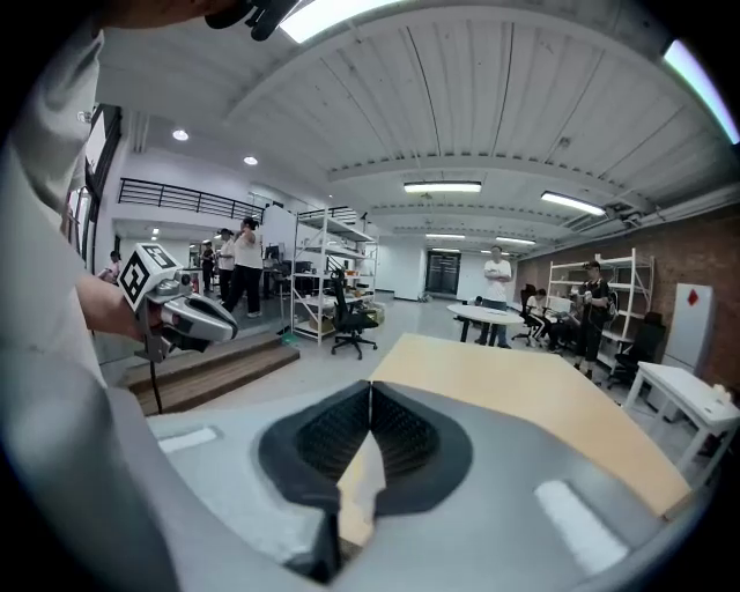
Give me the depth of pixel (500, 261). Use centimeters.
Its depth is about 266.6 cm.
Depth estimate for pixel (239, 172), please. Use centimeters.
The camera is 554.6 cm from pixel (239, 172).
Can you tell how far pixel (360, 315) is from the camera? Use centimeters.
Estimated at 241.2 cm.
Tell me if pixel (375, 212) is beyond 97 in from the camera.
yes
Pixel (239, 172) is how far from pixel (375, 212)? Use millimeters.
Somewhere around 6619 mm.
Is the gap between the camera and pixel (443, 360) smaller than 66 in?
yes
